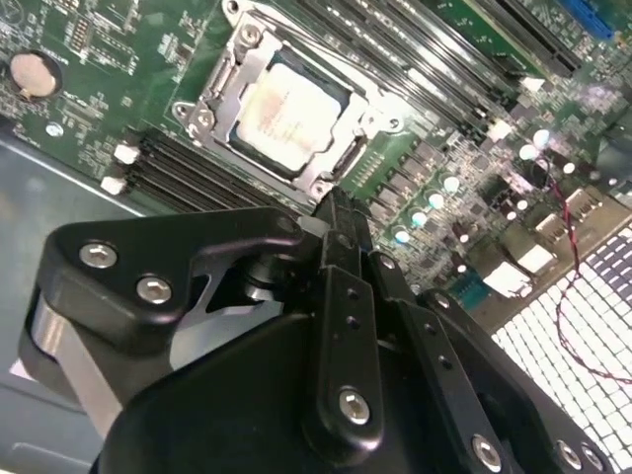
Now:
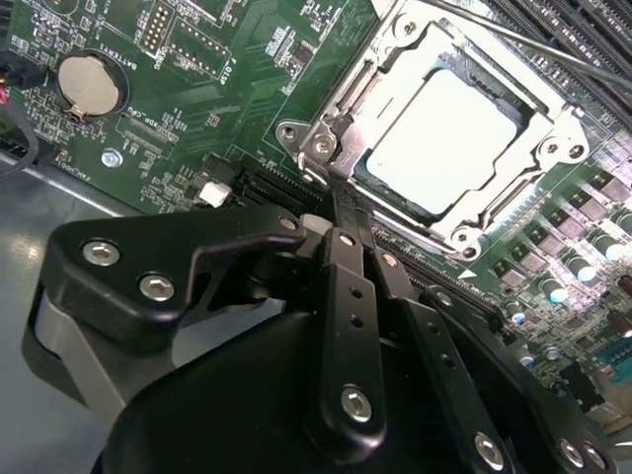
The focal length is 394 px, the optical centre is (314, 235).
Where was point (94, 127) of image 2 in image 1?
[40, 106]
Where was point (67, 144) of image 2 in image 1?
[21, 119]
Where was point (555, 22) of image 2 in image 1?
[357, 29]
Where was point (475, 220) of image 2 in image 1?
[329, 177]
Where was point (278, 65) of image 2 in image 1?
[168, 61]
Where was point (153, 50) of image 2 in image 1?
[78, 50]
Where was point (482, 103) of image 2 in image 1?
[311, 87]
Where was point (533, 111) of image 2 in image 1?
[351, 92]
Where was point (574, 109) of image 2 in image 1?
[381, 91]
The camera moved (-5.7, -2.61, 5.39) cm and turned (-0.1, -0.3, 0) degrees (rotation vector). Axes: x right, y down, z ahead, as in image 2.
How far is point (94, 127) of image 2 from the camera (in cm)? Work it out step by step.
In image 1: (40, 106)
Lens distortion: small
With the camera's turn undone = (40, 106) rotated by (0.1, 0.3, 0) degrees = (43, 106)
Shift in x = 43 - 94 = -51 px
Pixels from centre = 43 - 314 = -271 px
Depth = (focal length * move right - pixels from centre * move ahead) / shift = (394 * (-5.7) - (-271) * 5.39) / (-51) = (-2245.8 - (-1460.69)) / (-51) = -785.11 / (-51) = 15.4 cm
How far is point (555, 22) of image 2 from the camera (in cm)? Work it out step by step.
In image 1: (357, 29)
Lens distortion: small
With the camera's turn undone = (357, 29) rotated by (0.1, 0.3, 0) degrees = (359, 28)
Shift in x = 359 - 555 = -196 px
Pixels from centre = 359 - 314 = 45 px
Depth = (focal length * move right - pixels from centre * move ahead) / shift = (394 * (-5.7) - 45 * 5.39) / (-196) = (-2245.8 - 242.55) / (-196) = -2488.35 / (-196) = 12.7 cm
